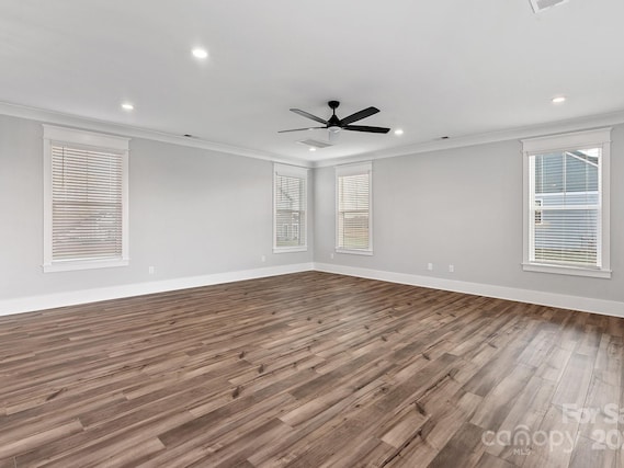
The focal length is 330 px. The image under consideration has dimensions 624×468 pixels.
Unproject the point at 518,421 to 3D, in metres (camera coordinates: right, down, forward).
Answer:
(1.27, 1.15, 2.00)

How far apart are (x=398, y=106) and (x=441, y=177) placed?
7.57 ft

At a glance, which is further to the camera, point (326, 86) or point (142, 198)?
point (142, 198)

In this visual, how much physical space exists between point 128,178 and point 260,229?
2699 mm

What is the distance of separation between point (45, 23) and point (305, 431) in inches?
135

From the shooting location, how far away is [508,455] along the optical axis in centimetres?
171

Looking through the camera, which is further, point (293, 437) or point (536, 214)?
point (536, 214)

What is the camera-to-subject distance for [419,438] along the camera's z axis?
185 cm

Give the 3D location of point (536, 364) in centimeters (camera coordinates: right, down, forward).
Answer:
(197, 114, 284)

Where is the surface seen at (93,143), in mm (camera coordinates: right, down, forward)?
(-3263, -1368, 5128)

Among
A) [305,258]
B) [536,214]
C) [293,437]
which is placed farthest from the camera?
[305,258]

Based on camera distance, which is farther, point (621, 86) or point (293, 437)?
point (621, 86)

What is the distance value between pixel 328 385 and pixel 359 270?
5.04 m

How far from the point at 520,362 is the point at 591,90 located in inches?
121

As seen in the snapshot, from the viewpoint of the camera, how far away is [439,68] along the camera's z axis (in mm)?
3162

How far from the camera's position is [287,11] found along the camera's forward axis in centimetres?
237

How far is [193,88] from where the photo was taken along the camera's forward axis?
12.4ft

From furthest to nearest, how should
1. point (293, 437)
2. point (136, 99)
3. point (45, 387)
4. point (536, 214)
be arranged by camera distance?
point (536, 214) → point (136, 99) → point (45, 387) → point (293, 437)

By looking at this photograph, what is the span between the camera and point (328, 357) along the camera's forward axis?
2.99 m

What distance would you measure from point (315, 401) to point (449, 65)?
312 cm

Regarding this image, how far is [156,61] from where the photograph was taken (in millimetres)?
3160

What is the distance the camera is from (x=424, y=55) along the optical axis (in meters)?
2.92

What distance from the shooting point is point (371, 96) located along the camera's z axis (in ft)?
12.7
